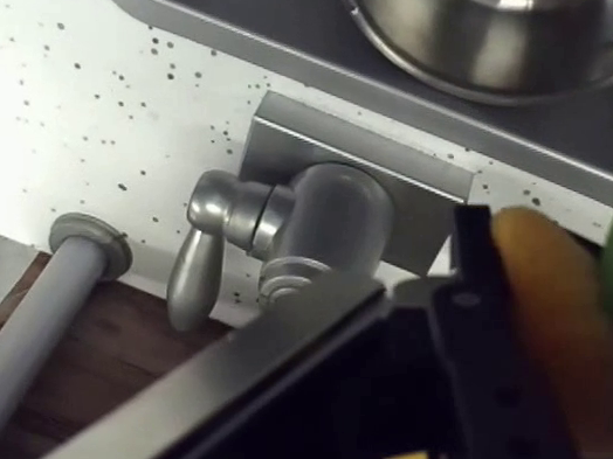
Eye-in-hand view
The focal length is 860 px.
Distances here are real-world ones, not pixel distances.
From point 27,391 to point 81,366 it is 3.1 centimeters.
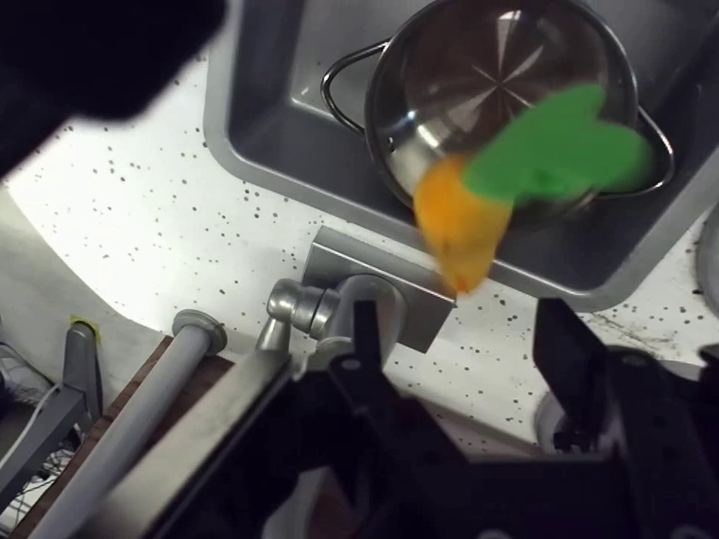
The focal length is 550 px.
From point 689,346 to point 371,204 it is 20.8 centimeters.
